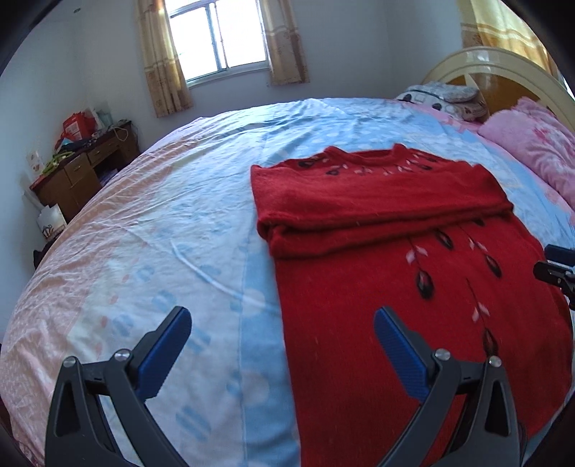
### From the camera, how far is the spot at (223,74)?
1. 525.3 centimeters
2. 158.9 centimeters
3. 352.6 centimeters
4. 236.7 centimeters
2. 158.9 centimeters

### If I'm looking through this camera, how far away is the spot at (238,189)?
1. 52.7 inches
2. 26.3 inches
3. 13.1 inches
3. 13.1 inches

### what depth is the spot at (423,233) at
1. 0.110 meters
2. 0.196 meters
2. 0.196 meters

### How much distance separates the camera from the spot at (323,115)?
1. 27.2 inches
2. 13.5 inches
1. 27.2 inches

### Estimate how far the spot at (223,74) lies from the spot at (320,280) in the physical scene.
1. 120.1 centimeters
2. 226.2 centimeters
2. 226.2 centimeters

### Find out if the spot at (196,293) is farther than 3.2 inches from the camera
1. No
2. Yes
2. Yes

